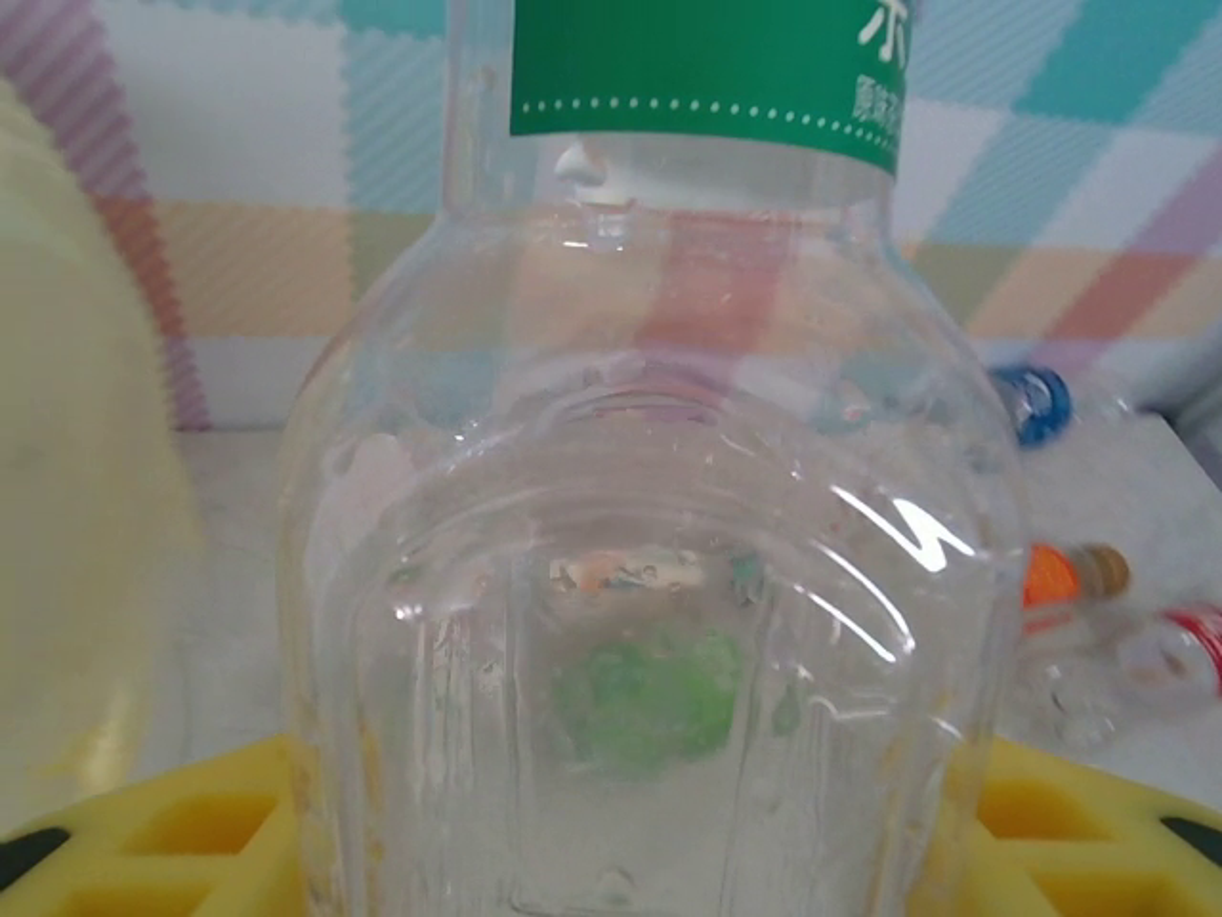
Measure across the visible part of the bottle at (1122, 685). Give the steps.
True size ~ 5.9 cm
Opposite edges: (1107, 639), (1135, 724)
Size in pixels = sqrt((1135 - 1107)**2 + (724 - 639)**2) = 89 px
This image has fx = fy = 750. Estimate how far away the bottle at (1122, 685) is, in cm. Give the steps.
Depth = focal length * true size / size in pixels = 750 * 5.9 / 89 = 49.7 cm
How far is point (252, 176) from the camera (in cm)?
34.6
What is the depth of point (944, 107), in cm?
40.1
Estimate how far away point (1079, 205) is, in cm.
48.5
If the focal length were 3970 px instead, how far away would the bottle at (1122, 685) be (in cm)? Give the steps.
Depth = focal length * true size / size in pixels = 3970 * 5.9 / 89 = 263.2 cm
